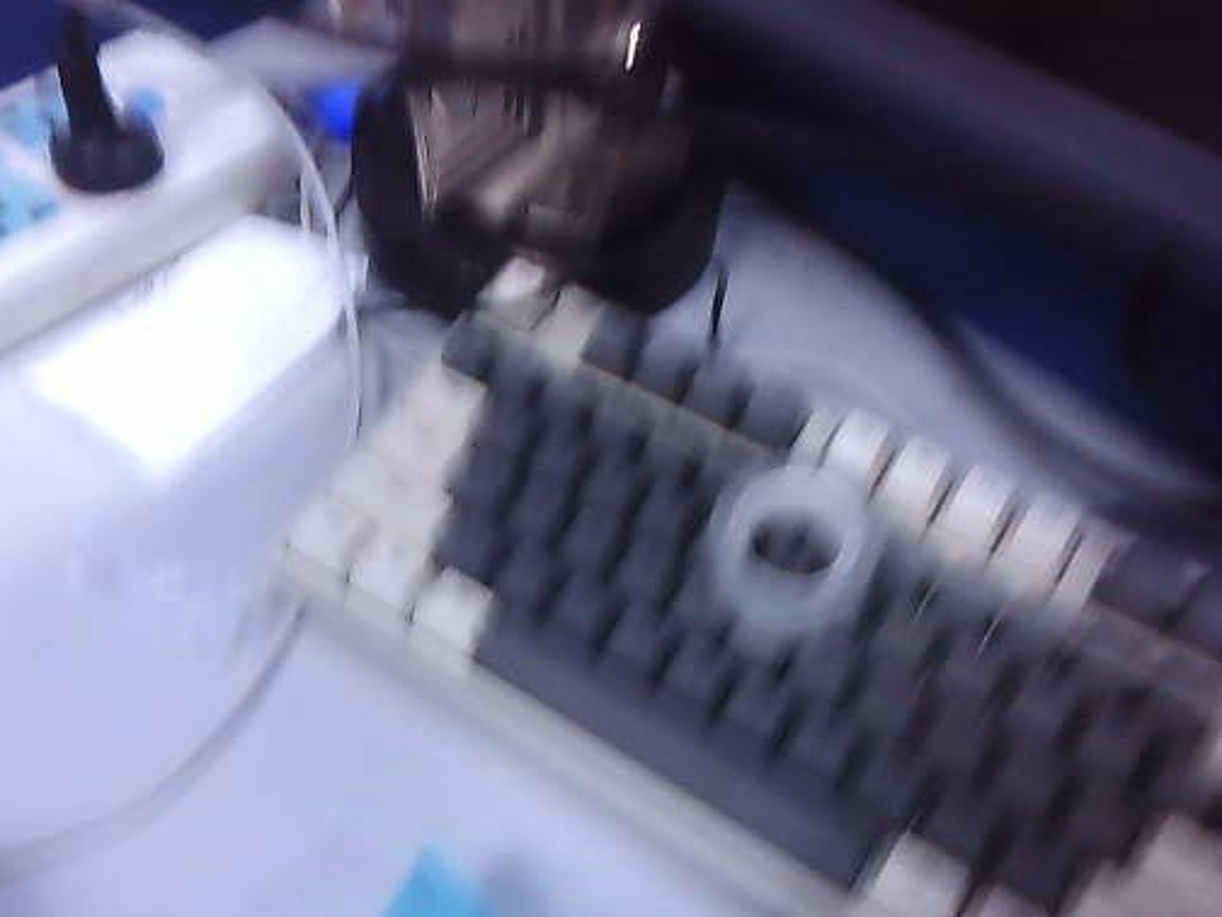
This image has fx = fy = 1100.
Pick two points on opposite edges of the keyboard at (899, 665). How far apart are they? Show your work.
Real size ≈ 13.9 cm
Edges: (780, 911), (993, 473)
Size in pixels = √((993 − 780)² + (911 − 473)²) = 487 px
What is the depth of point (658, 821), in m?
0.297
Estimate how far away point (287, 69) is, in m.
0.500
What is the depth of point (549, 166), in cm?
37.8
